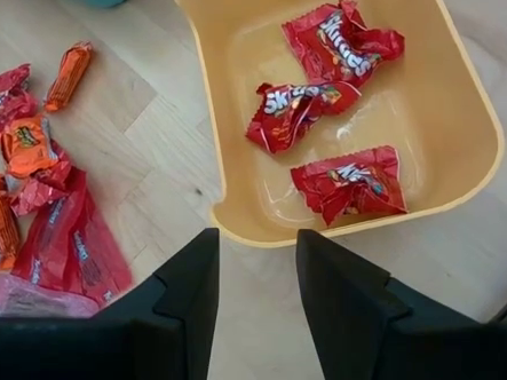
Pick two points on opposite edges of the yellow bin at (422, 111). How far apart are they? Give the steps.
True size ≈ 14.5 cm
Opposite edges: (209, 110), (471, 64)
Size in the image = √((471 − 209)² + (110 − 64)²) = 266 px
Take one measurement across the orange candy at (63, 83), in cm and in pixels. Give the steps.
True size ≈ 7.3 cm
Opposite edges: (50, 111), (85, 42)
Size in the image = √((85 − 50)² + (111 − 42)²) = 77 px
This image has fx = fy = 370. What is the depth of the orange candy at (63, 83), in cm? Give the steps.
Distance from the camera = focal length × true size / size in the image = 370 × 7.3 / 77 = 35.1 cm
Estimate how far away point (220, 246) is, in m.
0.272
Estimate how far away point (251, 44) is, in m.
0.300
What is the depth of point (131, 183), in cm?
30.9
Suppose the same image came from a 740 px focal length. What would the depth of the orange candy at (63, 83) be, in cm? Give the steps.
Distance from the camera = focal length × true size / size in the image = 740 × 7.3 / 77 = 70.2 cm
